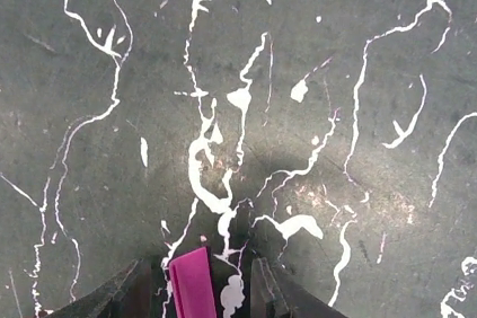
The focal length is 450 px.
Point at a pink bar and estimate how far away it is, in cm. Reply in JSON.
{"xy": [190, 268], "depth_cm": 15.3}
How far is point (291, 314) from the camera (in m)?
0.093
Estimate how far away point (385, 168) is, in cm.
15.6
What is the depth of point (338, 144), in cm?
15.6
